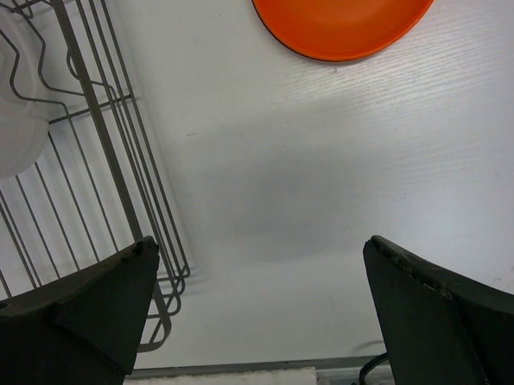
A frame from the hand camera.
In the left-right direction, how far is the orange plate near (326,19) from the fingers? Round it. Say it as you would aloud.
=> Five centimetres right.
Is the orange plate near (326,19) still farther away than 30 centimetres along the line the tool tip is pointing?
=> Nope.
Along the gripper's pointing direction, how far is the fingertip plane from the dish rack near (92,196)? Round it. Say it as you would aloud.
=> Sixteen centimetres.
The gripper needs to line up with the dish rack near (92,196); what side-to-side move does that take? Round it. Say it as you would aloud.
=> Nineteen centimetres left.
